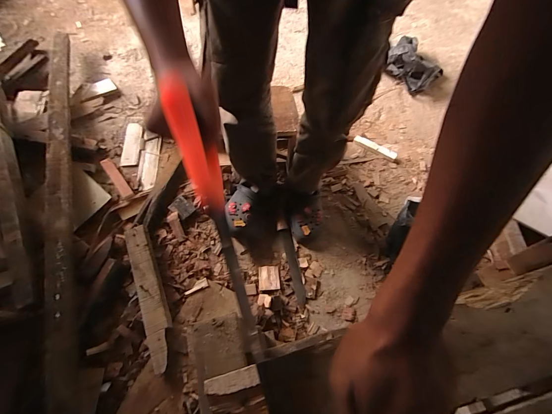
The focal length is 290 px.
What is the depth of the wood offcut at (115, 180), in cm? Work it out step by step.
Edge pixels: (104, 159), (128, 197)
True size ≈ 15.9 cm
Size in pixels = √((128 − 104)² + (197 − 159)²) = 45 px
Distance from the camera = focal length × true size ÷ size in pixels = 290 × 15.9 ÷ 45 = 102.5 cm
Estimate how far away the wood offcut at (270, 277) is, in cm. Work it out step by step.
Edge pixels: (269, 266), (269, 290)
True size ≈ 7.4 cm
Size in pixels = 290 − 266 = 24 px
Distance from the camera = focal length × true size ÷ size in pixels = 290 × 7.4 ÷ 24 = 89.4 cm
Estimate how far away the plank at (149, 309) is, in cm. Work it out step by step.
Edge pixels: (137, 226), (166, 368)
True size ≈ 39.5 cm
Size in pixels = √((166 − 137)² + (368 − 226)²) = 145 px
Distance from the camera = focal length × true size ÷ size in pixels = 290 × 39.5 ÷ 145 = 79.0 cm
